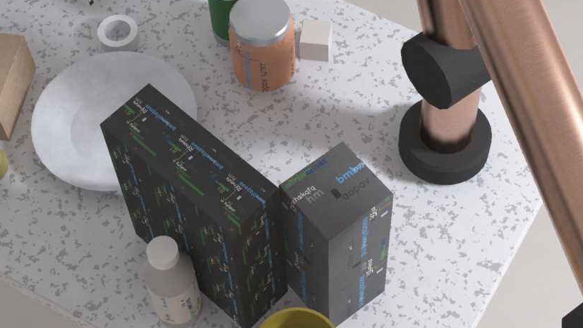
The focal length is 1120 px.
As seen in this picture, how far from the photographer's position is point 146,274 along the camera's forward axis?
1.091 meters

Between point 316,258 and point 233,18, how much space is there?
1.099 feet

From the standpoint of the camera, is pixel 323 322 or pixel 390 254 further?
pixel 390 254

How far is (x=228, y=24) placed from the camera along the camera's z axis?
50.01 inches

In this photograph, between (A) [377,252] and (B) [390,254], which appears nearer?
(A) [377,252]

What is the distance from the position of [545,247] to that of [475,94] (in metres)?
0.796

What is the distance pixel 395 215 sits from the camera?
4.044ft

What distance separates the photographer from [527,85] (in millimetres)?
867

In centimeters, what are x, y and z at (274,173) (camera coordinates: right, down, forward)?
(-1.9, 1.1, 126.4)

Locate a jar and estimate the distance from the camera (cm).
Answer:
(261, 42), 123.7 cm

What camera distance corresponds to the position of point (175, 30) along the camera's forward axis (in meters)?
1.372

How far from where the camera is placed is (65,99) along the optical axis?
1.311 metres

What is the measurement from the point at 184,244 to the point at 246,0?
1.017ft

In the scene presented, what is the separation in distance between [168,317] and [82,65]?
1.143 ft

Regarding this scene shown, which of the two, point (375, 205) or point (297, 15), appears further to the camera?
point (297, 15)

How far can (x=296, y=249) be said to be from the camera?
108.5 centimetres

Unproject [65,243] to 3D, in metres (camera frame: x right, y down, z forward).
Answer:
(-0.248, 0.087, 1.228)

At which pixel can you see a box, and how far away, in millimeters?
(200, 203), 992 millimeters

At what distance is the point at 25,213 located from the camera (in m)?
1.249
